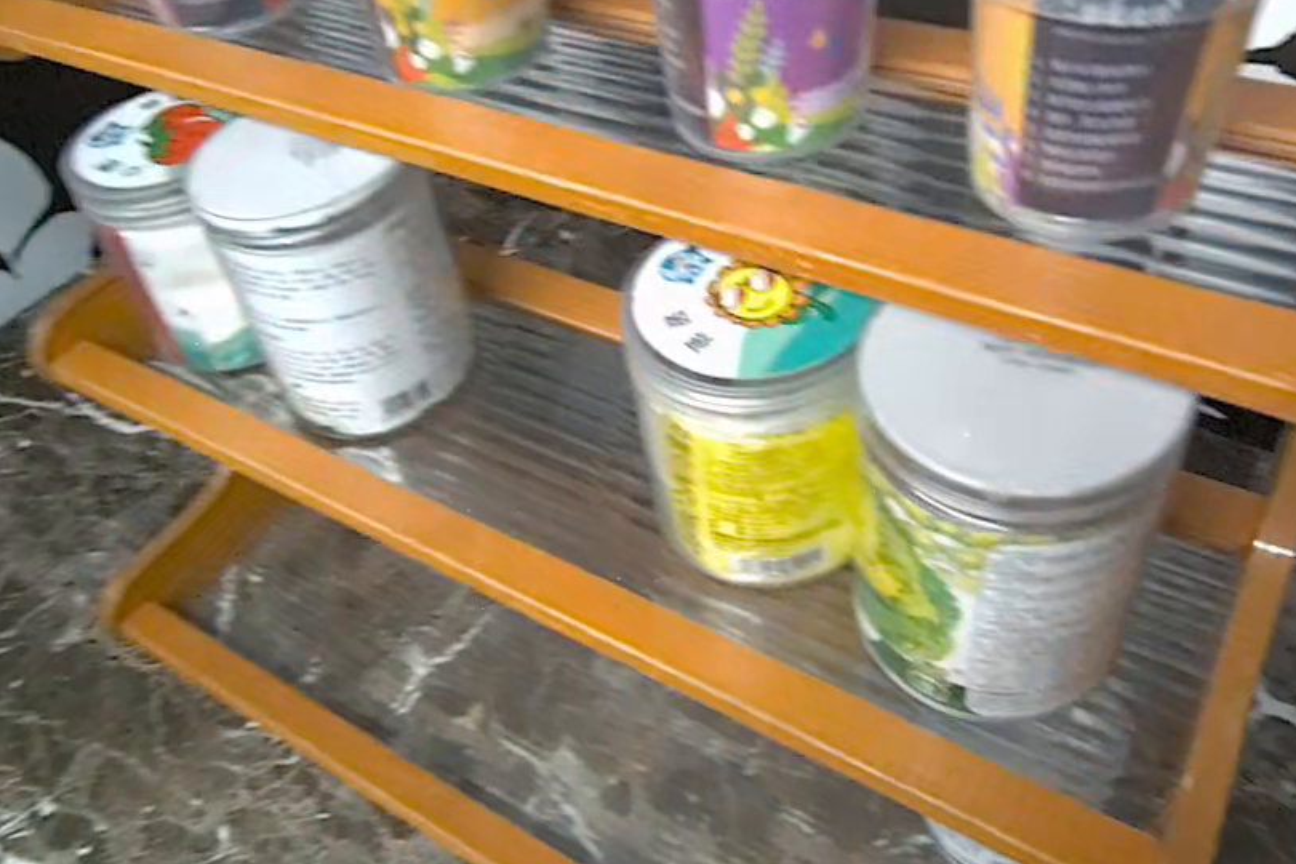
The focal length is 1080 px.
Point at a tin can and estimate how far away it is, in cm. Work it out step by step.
Location: (1015, 442)
Edge pixels: (867, 492), (1140, 572)
Apparent size = √((1140 − 867)² + (572 − 492)²) = 284 px
Actual size ≈ 7.1 cm
Depth = focal length × actual size / apparent size = 1080 × 7.1 / 284 = 27.0 cm
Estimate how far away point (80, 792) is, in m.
0.515
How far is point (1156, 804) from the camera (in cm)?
29.6
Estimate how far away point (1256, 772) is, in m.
0.457
